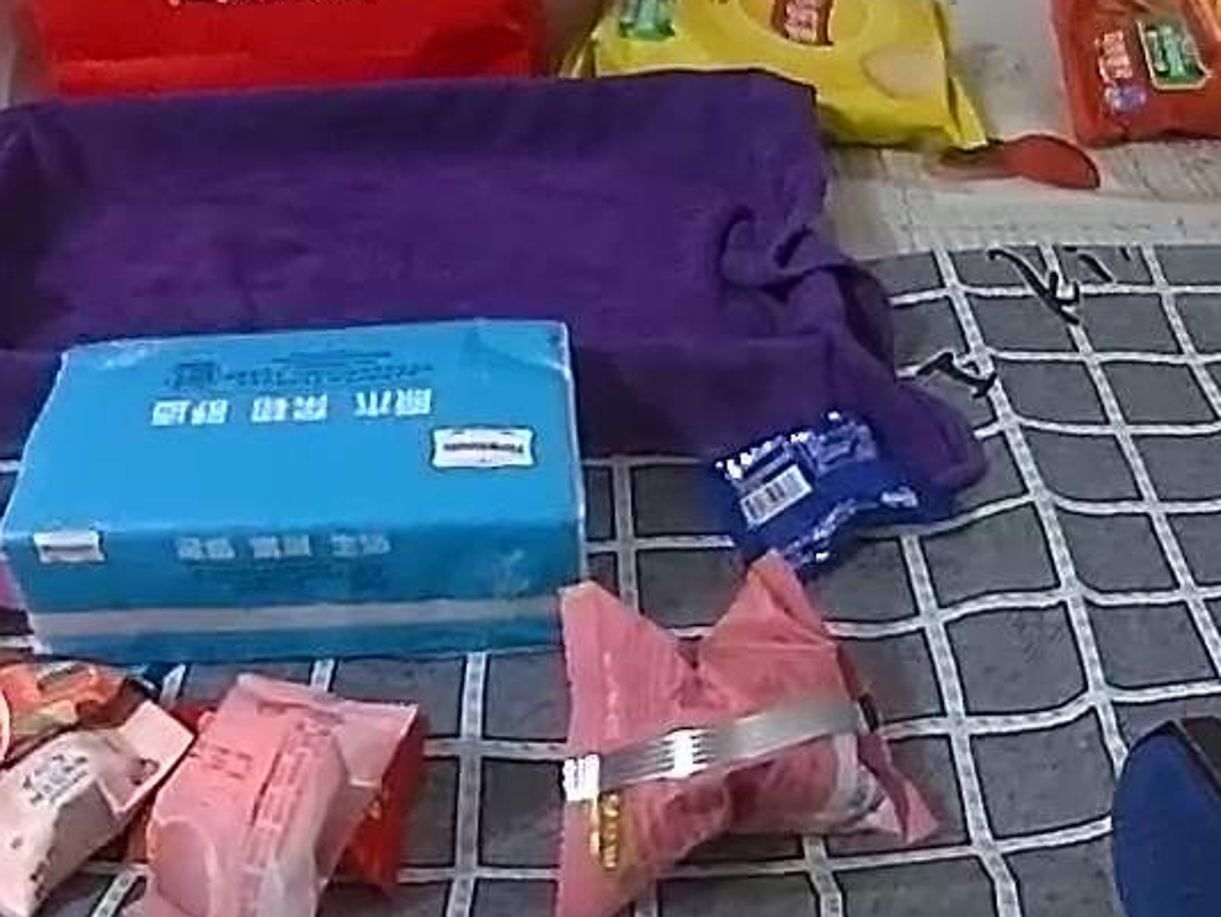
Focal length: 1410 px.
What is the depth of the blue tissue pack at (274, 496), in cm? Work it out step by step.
True span ≈ 15.3 cm
Opposite edges: (5, 512), (580, 479)
Span in pixels = √((580 - 5)² + (512 - 479)²) = 576 px
Distance from the camera = focal length · true span / span in pixels = 1410 · 15.3 / 576 = 37.5 cm
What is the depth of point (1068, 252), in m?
0.514
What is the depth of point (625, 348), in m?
0.434
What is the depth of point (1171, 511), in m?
0.404
